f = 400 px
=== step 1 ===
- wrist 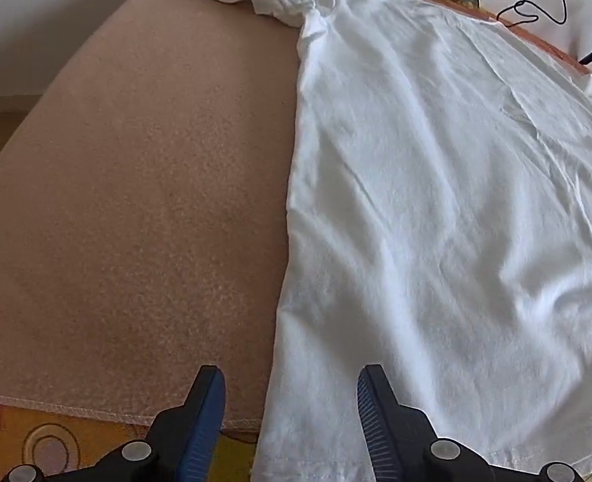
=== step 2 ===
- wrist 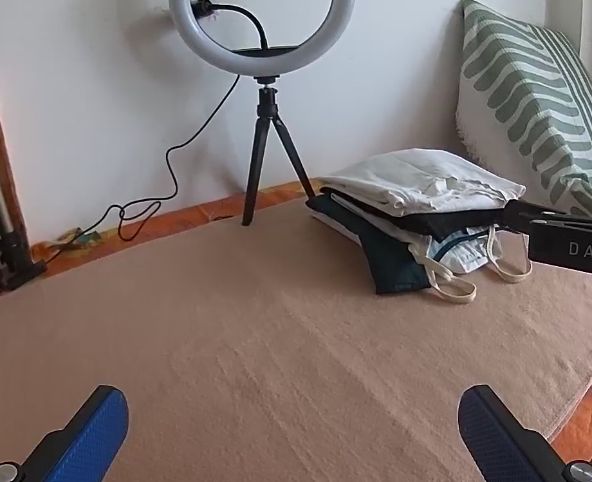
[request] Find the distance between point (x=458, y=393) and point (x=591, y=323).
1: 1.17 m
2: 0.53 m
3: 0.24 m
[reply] 3
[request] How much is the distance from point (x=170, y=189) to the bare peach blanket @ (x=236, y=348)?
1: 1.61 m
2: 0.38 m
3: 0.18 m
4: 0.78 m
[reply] 2
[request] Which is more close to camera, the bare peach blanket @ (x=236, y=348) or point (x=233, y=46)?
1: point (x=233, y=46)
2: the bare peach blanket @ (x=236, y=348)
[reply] 2
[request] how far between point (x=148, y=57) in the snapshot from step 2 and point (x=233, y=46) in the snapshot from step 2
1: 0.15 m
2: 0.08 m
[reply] 1
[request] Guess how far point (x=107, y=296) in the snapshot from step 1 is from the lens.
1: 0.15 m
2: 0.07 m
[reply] 1
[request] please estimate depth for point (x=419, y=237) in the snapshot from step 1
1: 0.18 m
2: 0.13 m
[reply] 1
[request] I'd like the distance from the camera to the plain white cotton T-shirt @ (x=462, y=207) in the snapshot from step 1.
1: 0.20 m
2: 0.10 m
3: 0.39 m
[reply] 1
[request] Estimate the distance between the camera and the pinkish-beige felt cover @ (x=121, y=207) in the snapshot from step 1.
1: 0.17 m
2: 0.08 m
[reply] 1
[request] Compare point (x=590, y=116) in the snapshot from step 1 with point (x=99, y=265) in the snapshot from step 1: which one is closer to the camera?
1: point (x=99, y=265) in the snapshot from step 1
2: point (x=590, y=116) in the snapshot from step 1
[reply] 1
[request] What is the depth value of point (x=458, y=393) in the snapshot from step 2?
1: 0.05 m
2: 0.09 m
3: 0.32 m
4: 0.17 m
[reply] 3
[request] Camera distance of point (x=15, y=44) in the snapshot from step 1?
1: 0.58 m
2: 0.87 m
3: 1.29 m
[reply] 1
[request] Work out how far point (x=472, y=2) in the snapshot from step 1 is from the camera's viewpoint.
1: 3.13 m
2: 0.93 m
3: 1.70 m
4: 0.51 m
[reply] 4
